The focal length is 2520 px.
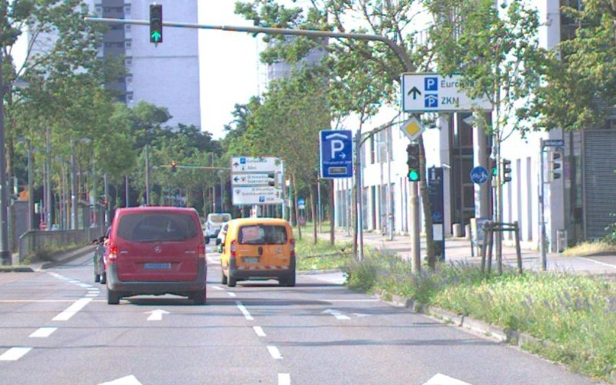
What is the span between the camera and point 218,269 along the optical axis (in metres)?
47.2

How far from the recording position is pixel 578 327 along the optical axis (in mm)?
28098

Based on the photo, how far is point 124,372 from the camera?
23404mm

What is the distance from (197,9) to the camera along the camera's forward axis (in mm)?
54008

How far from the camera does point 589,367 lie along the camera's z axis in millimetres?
23772

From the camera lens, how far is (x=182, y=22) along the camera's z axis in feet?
176

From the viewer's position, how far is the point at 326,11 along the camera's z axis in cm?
5554
